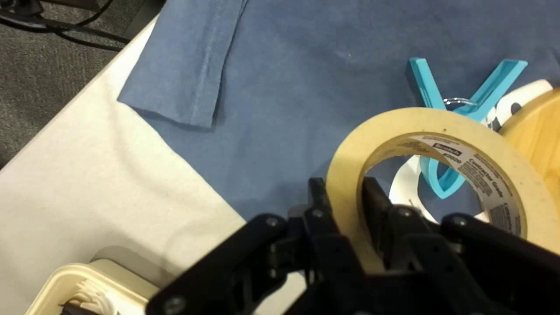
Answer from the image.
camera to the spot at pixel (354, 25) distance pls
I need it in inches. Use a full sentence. The spot at pixel (354, 25) has a depth from the camera of 10.3 in.
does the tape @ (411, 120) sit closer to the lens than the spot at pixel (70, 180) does Yep.
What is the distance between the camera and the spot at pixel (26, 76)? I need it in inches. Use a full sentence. The z-distance from the camera to the spot at pixel (26, 76) is 39.0 in.
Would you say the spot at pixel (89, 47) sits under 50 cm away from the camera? Nope.
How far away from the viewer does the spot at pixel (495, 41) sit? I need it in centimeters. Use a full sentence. The depth of the spot at pixel (495, 41) is 26.8 cm.
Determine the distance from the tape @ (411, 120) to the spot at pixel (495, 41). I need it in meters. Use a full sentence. The actual distance between the tape @ (411, 120) and the spot at pixel (495, 41) is close to 0.165 m.
